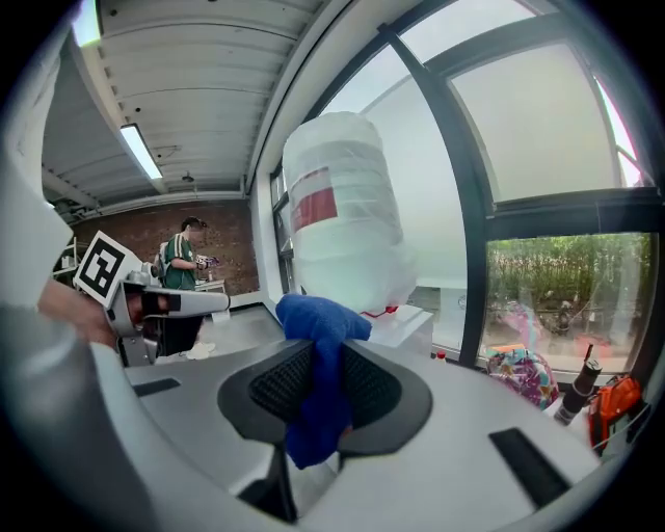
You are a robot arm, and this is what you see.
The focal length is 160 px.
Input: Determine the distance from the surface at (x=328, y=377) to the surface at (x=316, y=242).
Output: The 3D distance between the surface at (x=328, y=377) and the surface at (x=316, y=242) comes to 0.23 m.
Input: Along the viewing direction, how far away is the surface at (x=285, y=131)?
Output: The z-distance from the camera to the surface at (x=285, y=131) is 1.56 m.
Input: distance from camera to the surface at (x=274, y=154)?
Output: Relative to the camera, the surface at (x=274, y=154) sits at a depth of 2.00 m.
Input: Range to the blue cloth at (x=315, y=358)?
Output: From where the picture was taken, the blue cloth at (x=315, y=358) is about 0.10 m away.
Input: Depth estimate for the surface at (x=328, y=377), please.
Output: The surface at (x=328, y=377) appears at a camera distance of 0.09 m.
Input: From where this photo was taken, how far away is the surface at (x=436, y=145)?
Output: The estimated depth of the surface at (x=436, y=145) from the camera is 0.58 m.
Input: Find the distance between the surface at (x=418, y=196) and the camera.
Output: The surface at (x=418, y=196) sits 0.74 m from the camera.
